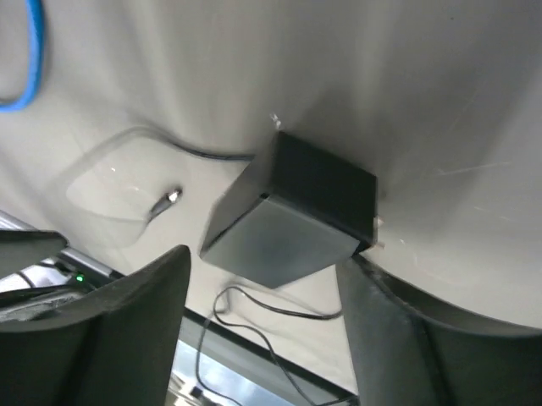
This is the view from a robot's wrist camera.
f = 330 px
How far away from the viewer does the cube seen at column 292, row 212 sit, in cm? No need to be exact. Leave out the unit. 11
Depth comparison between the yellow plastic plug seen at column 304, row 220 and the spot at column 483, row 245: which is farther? not in the image
